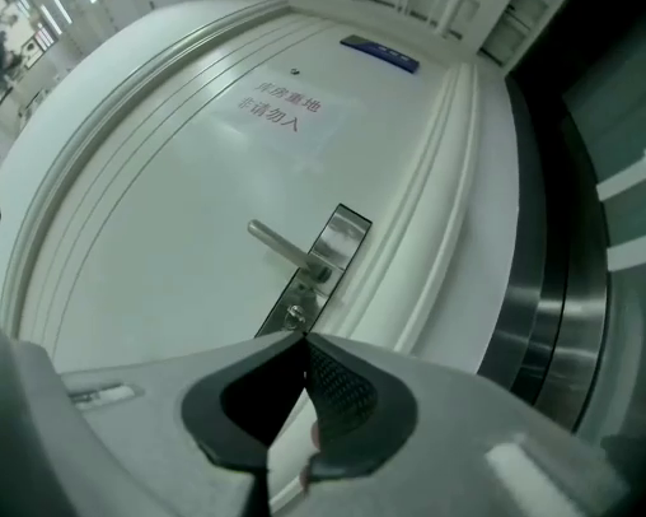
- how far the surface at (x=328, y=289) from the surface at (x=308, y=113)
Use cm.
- About 38.3 cm
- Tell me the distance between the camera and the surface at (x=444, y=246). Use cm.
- About 28.6 cm
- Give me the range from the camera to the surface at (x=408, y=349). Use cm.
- About 25.6 cm
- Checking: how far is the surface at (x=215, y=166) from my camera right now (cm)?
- About 32.2 cm
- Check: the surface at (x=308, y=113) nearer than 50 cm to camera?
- Yep
